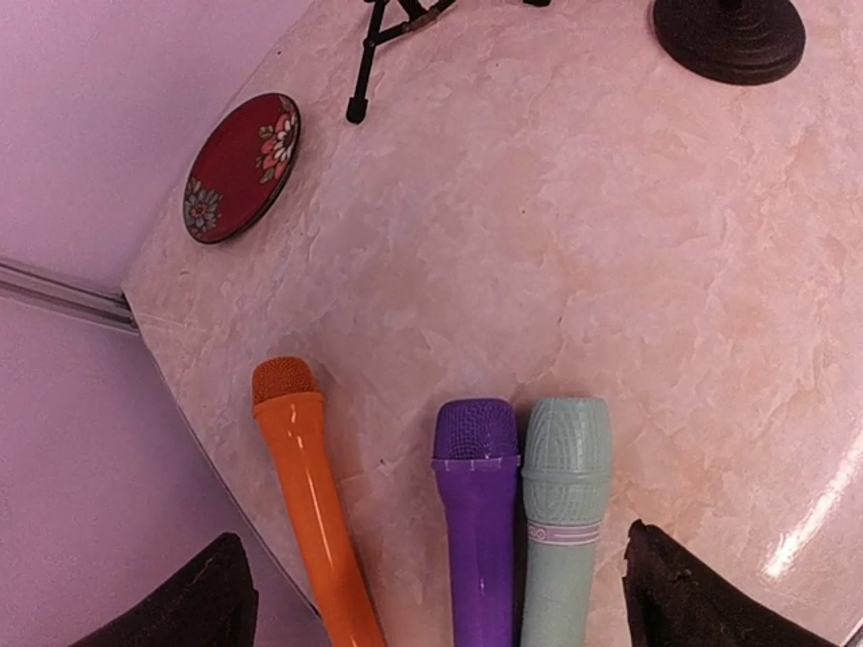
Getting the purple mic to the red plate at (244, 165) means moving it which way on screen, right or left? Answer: left
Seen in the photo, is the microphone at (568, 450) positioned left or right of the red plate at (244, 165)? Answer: right
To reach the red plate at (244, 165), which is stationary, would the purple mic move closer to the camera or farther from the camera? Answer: farther
